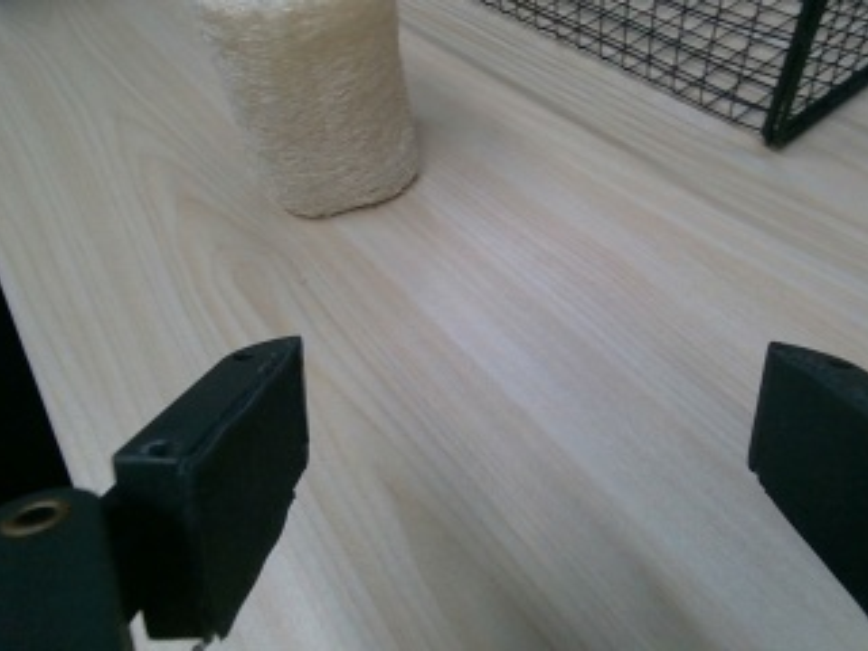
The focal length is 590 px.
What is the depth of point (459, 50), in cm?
27.3
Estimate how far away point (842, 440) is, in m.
0.076
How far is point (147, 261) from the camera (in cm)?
21.3
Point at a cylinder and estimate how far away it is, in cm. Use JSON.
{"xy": [310, 69], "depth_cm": 17.0}
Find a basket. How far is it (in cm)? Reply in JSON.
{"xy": [728, 47], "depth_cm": 24.5}
